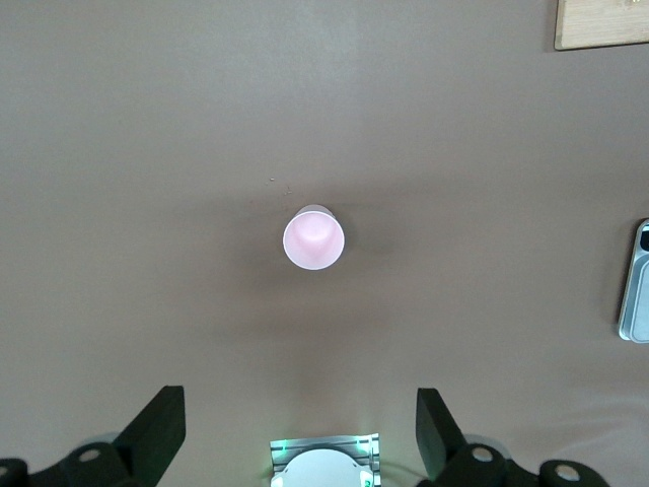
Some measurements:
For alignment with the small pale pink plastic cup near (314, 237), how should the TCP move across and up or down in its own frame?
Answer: It's 7 mm left and 43 mm up.
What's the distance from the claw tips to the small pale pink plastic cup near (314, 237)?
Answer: My estimate: 371 mm.
